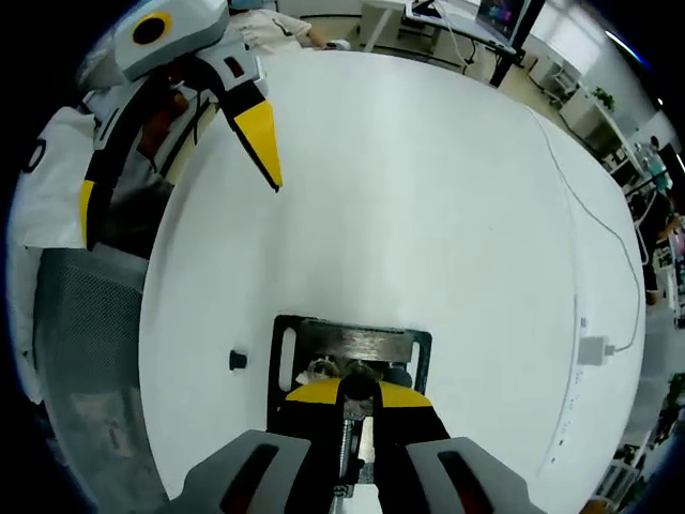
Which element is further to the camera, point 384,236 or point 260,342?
point 384,236

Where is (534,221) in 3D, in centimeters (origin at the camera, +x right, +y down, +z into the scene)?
(24.3, -7.1, 22.9)

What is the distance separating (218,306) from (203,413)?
0.386ft

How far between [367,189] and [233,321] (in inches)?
7.17

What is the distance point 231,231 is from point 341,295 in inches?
4.99

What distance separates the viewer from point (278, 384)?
0.172 metres

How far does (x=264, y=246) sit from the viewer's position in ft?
0.656

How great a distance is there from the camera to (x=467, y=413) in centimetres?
17.9

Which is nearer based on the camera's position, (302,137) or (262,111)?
(262,111)

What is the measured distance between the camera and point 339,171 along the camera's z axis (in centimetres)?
22.1

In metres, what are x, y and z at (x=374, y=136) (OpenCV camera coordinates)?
(0.024, -0.163, 0.235)

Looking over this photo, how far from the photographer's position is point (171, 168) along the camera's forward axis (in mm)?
923

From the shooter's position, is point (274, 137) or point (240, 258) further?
point (240, 258)

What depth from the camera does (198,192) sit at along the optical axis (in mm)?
208

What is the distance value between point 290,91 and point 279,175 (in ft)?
0.913

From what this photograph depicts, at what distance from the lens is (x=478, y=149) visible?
245 millimetres

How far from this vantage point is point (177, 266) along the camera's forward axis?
19.0 cm
